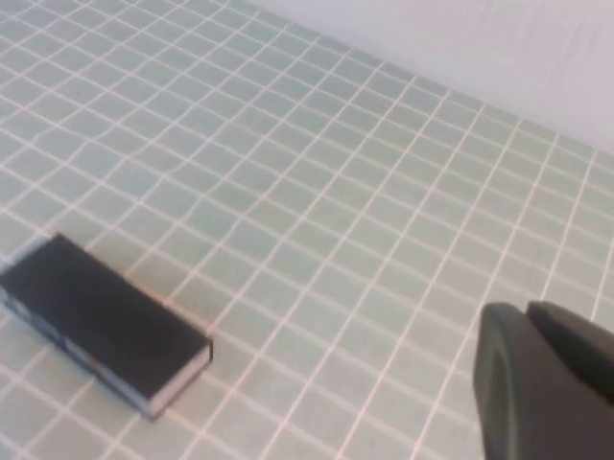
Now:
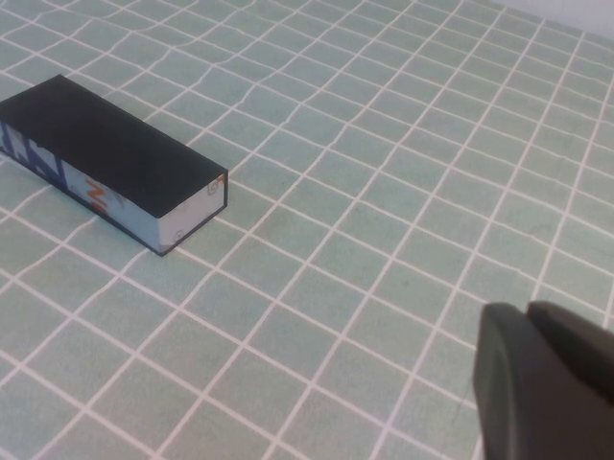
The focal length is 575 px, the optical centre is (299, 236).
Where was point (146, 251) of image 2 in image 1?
[139, 416]
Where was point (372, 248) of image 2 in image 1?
[343, 404]
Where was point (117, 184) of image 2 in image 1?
[113, 360]
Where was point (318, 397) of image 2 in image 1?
out of view
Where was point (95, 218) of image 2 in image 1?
[93, 380]
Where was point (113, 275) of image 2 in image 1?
[110, 444]
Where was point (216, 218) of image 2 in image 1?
[203, 374]
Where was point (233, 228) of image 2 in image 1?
[218, 385]
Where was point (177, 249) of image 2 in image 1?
[168, 412]
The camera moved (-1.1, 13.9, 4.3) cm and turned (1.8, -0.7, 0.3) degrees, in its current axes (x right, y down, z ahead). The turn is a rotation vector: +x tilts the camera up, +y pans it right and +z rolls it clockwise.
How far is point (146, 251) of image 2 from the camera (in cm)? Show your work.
Same point in image 1: (139, 416)
Lens distortion: small
With the camera's turn undone = (139, 416) rotated by (-1.8, 0.7, -0.3) degrees = (146, 436)
Shift in y = 436 - 251 = 185 px
Pixels from centre = 436 - 236 = 200 px
Depth = (focal length * move down - pixels from centre * move ahead) / shift = (575 * 13.9 - 200 * 4.3) / 185 = (7992.5 - 860) / 185 = 7132.5 / 185 = 38.6 cm
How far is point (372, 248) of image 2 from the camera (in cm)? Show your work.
Same point in image 1: (343, 404)
Lens distortion: small
With the camera's turn undone = (343, 404) rotated by (-1.8, 0.7, -0.3) degrees = (351, 424)
Shift in y = 424 - 248 = 176 px
Pixels from centre = 424 - 236 = 188 px
Depth = (focal length * move down - pixels from centre * move ahead) / shift = (575 * 13.9 - 188 * 4.3) / 176 = (7992.5 - 808.4) / 176 = 7184.1 / 176 = 40.8 cm
